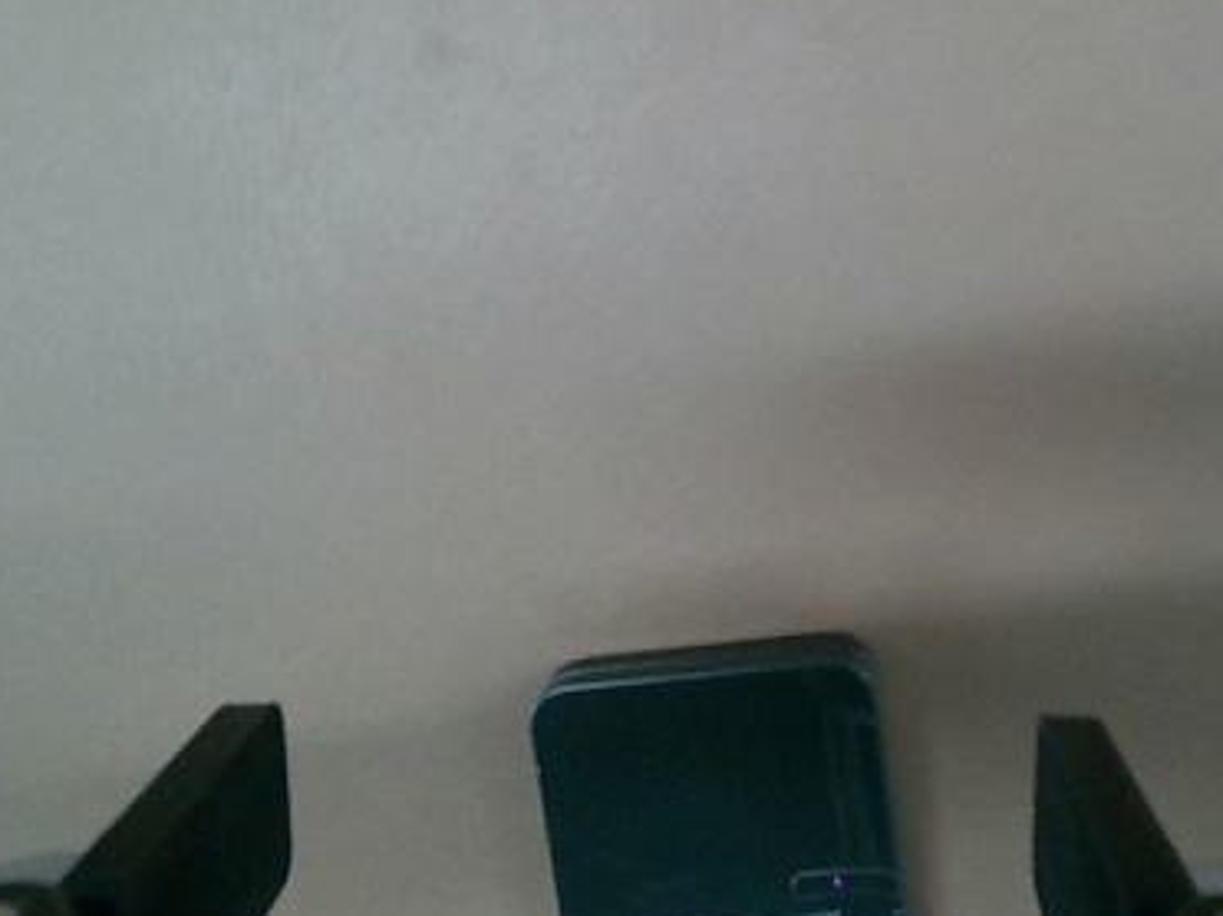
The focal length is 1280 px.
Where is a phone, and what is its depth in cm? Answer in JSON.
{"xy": [736, 841], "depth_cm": 25.8}
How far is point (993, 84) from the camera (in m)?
0.260
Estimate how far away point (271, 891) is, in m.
0.148
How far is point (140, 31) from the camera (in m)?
0.276
